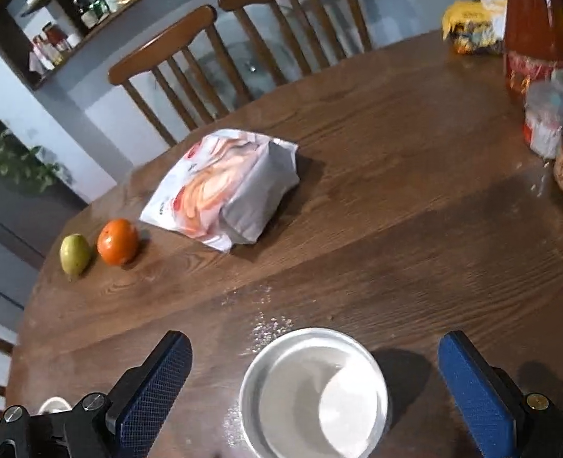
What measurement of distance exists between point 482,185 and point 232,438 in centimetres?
29.1

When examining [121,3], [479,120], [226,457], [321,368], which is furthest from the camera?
[121,3]

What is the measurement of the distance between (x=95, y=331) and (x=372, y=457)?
0.362m

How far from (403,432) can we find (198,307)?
0.706 feet

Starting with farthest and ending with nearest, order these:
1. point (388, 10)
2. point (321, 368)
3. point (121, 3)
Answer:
point (388, 10) > point (121, 3) > point (321, 368)

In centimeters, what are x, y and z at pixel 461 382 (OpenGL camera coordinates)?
(5.6, -4.8, -8.3)

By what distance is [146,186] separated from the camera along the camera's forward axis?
1.657ft

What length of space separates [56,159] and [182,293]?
4.259ft

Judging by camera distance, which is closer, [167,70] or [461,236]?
[461,236]

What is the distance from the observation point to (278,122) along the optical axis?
1.394 feet

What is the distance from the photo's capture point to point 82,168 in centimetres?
124.4

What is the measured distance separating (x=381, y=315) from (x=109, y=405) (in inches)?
7.55

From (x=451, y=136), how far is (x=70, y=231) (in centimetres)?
69.6

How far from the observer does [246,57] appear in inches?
44.80

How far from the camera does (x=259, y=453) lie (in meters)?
0.142

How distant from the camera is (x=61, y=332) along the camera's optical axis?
1.334ft

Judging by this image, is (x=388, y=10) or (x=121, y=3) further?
(x=388, y=10)

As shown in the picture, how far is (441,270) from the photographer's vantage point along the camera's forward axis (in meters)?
0.216

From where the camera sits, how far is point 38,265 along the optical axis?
1.058m

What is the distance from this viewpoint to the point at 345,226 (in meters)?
0.278

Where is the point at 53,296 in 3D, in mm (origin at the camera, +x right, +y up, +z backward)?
(-421, -116, -480)

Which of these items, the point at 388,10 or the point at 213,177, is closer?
the point at 213,177

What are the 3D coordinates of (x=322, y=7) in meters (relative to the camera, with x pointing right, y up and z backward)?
(0.113, 0.728, -0.882)
